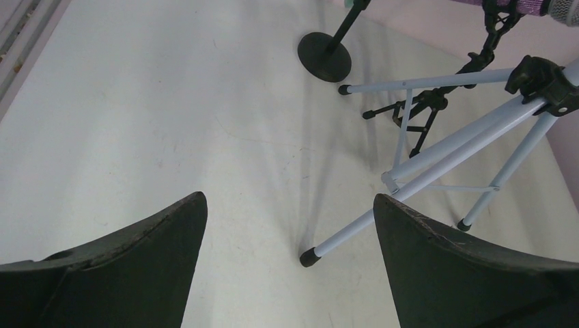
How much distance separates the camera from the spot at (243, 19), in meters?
Depth: 0.537 meters.
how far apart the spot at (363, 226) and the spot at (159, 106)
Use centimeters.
Approximately 31.7 centimeters.
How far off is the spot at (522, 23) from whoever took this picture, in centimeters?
Looks like 69.0 centimeters.
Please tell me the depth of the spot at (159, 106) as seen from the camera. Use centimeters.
Around 40.8 centimeters.
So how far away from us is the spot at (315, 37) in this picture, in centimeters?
It's roughly 57.0 centimeters from the lens.
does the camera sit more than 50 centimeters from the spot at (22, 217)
no
